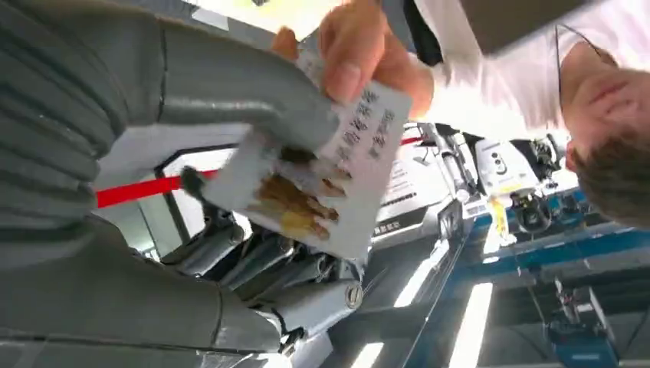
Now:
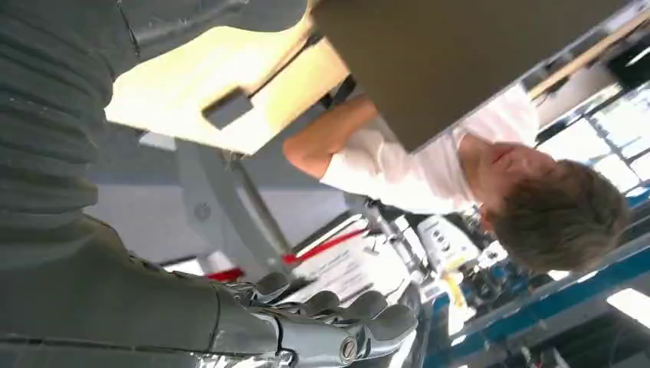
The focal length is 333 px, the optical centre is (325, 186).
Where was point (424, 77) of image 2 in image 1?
out of view
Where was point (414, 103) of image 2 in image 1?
out of view
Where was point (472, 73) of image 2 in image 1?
out of view
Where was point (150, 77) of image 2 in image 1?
out of view
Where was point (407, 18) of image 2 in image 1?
out of view
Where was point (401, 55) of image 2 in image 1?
out of view
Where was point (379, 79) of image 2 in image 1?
out of view
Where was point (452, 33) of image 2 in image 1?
out of view
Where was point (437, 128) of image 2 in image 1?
[535, 23]
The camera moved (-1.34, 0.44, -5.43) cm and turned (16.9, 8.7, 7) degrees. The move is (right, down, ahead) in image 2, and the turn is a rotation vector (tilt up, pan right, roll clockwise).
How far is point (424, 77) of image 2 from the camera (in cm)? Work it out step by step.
Same point in image 1: out of view, so can't triangulate
Depth by eye ≈ 30.8 cm
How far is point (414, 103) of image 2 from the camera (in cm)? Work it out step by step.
Same point in image 1: out of view, so can't triangulate
Depth by eye ≈ 30.6 cm
